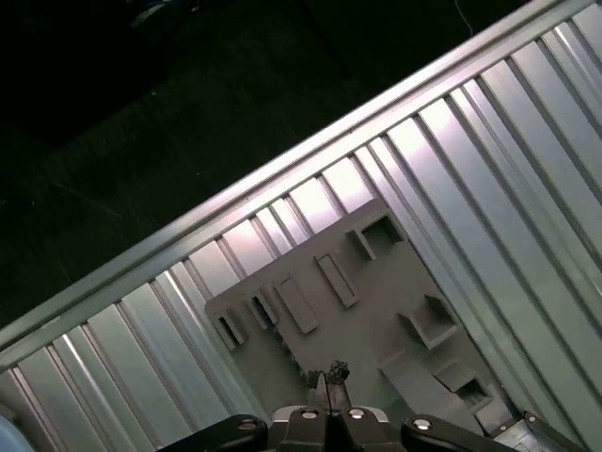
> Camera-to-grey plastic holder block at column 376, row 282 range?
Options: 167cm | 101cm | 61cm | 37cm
37cm
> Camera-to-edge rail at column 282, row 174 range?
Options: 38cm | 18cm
38cm
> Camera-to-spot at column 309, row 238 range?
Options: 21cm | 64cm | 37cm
37cm
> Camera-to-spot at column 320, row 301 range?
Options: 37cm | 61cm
37cm
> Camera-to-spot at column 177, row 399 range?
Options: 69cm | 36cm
36cm
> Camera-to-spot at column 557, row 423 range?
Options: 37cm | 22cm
37cm
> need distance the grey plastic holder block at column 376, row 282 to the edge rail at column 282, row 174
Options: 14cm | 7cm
14cm
